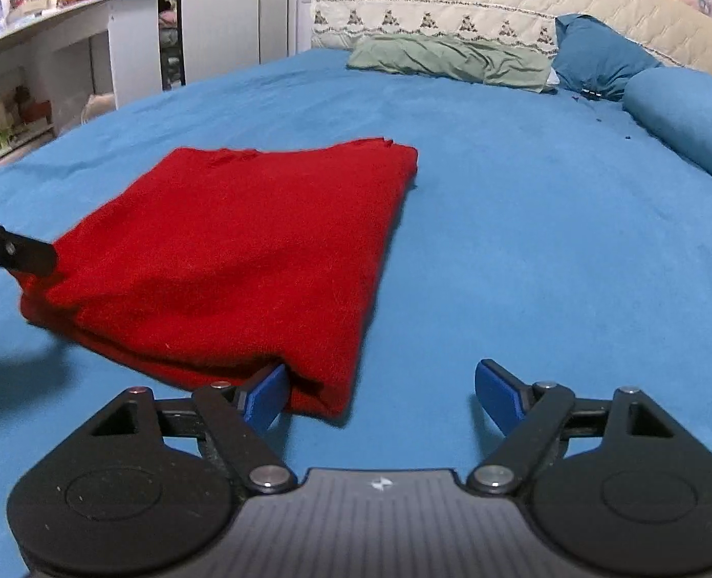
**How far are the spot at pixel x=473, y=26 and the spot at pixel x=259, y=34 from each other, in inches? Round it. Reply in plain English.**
A string stretched from the spot at pixel x=473, y=26 to the spot at pixel x=259, y=34 would measure 33 in.

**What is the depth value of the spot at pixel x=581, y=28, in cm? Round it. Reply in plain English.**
From the lens, the spot at pixel x=581, y=28 is about 98 cm away.

